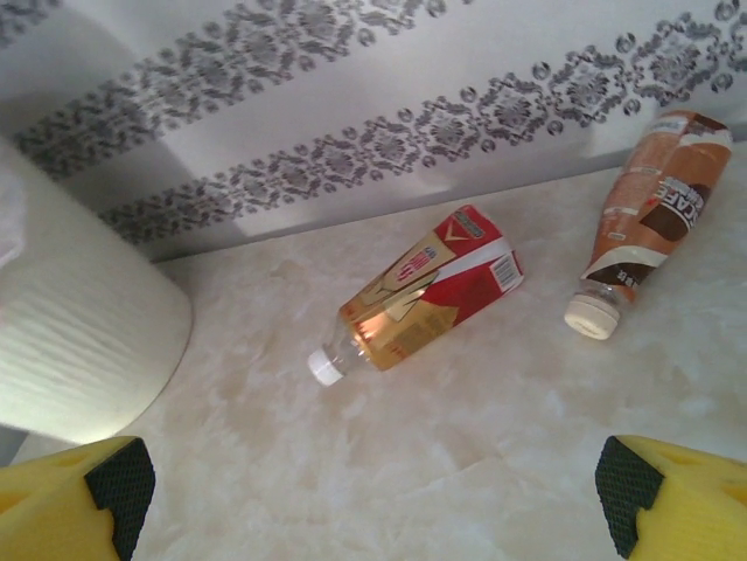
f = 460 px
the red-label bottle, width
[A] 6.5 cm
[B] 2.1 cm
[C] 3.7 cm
A
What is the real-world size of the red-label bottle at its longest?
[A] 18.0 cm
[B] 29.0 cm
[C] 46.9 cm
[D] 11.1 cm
A
